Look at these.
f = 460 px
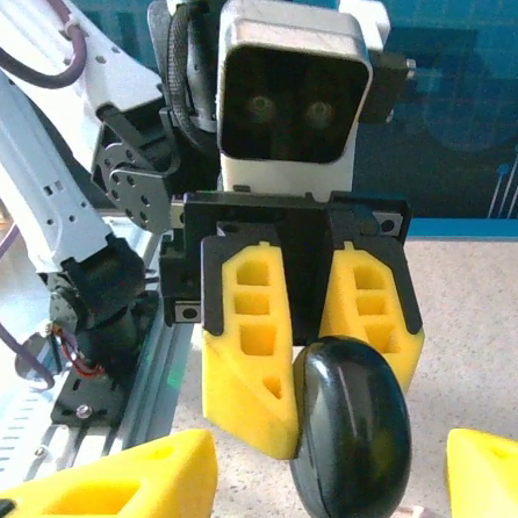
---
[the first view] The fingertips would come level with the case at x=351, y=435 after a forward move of 0.8 cm.
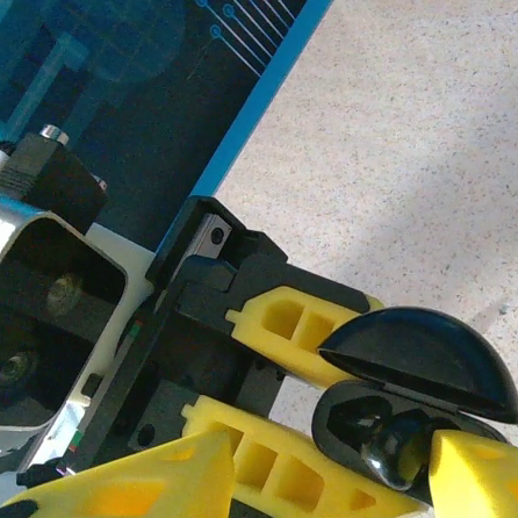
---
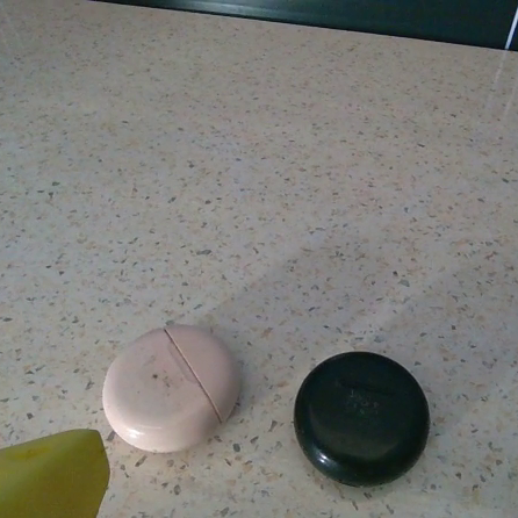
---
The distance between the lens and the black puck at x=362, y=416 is 15.6 cm.
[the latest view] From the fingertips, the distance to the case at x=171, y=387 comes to 8.8 cm.
